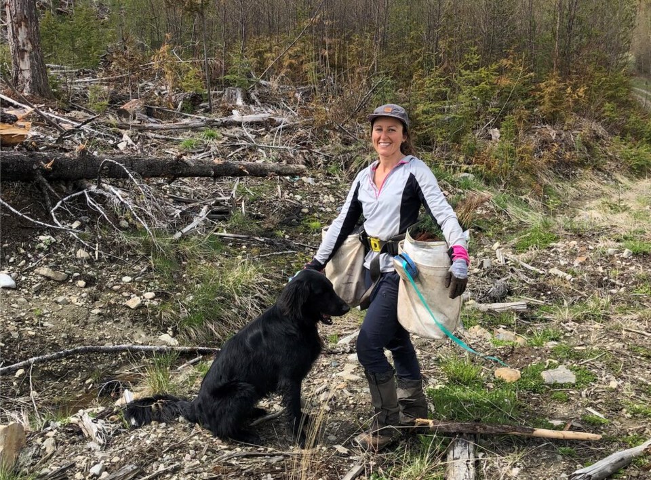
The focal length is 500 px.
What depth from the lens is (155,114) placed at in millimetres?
9602

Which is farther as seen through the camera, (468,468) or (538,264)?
(538,264)

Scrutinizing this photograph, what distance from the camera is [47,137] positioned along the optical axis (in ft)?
22.4

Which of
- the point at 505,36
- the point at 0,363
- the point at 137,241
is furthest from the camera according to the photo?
the point at 505,36

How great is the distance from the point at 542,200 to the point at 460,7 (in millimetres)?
6143

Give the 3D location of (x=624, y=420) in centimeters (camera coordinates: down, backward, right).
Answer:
(121, -333, 200)

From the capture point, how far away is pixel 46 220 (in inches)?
224

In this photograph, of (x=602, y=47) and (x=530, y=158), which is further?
(x=602, y=47)

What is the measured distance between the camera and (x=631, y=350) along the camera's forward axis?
13.8ft

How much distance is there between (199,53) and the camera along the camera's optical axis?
11.9m

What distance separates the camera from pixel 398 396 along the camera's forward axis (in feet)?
10.7

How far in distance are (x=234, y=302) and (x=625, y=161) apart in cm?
976

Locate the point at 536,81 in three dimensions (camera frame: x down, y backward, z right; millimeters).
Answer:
(-3889, -12180, 5166)

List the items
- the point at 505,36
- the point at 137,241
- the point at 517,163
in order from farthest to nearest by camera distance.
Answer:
the point at 505,36 > the point at 517,163 > the point at 137,241

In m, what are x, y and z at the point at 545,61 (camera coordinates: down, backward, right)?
(-4.44, -12.38, 5.47)

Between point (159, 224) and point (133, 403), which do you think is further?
point (159, 224)

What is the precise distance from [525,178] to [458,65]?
313 centimetres

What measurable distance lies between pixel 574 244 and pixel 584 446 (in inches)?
165

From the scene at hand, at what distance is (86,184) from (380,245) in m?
4.62

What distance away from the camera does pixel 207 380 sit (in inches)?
131

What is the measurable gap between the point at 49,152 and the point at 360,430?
4.90 metres

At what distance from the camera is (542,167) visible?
32.2ft

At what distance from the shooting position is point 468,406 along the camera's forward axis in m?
3.45
